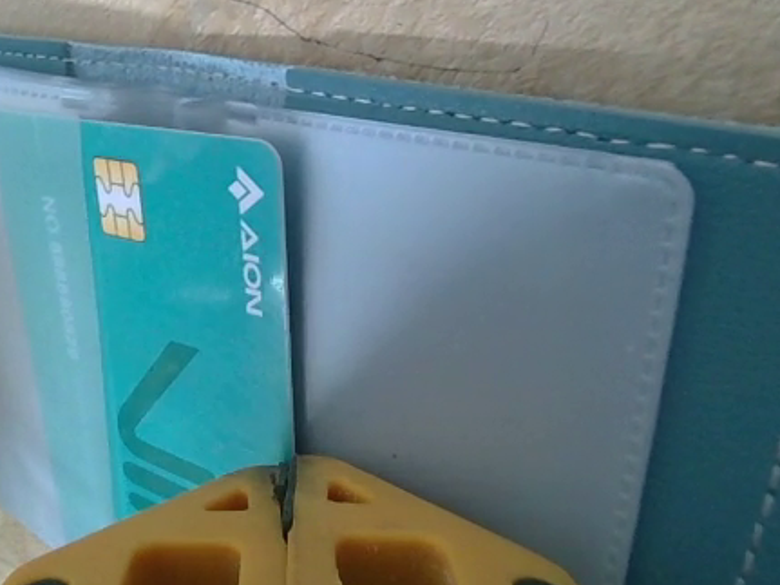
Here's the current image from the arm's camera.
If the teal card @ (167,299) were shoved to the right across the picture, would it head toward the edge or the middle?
The middle.

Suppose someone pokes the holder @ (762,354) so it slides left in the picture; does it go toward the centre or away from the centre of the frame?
Toward the centre.

